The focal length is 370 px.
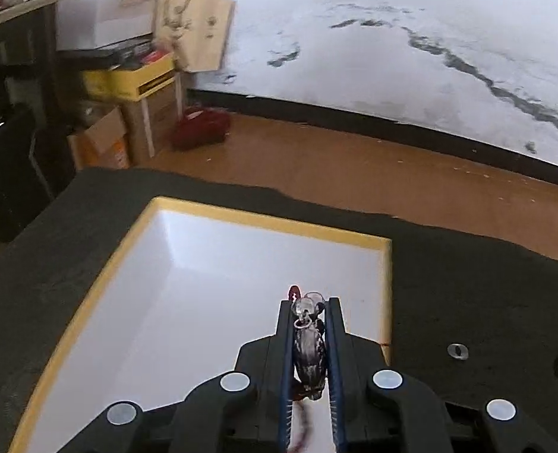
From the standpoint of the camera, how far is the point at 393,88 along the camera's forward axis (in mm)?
1444

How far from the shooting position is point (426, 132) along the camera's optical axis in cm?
152.1

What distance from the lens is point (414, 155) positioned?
1.53m

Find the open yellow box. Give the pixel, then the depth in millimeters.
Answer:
(78, 339), 260 millimeters

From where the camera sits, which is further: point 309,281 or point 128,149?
point 128,149

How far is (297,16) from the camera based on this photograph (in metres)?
1.34

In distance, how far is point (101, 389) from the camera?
29.8cm

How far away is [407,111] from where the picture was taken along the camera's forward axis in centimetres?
149.4

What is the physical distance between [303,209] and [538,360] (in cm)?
38.9

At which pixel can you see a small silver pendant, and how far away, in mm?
(309, 345), 105 mm

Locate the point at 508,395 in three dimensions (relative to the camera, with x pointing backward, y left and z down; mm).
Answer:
(-315, -251, 191)

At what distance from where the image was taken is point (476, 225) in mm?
1222

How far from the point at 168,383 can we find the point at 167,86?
127.1 cm

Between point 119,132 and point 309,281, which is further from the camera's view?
point 119,132

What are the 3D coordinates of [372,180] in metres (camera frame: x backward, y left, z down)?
(-1.378, -0.361, -0.180)

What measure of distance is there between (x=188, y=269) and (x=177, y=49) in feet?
4.21

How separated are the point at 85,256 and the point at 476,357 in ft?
1.65

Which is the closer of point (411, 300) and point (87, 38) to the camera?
point (411, 300)

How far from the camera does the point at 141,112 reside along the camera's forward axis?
4.040ft
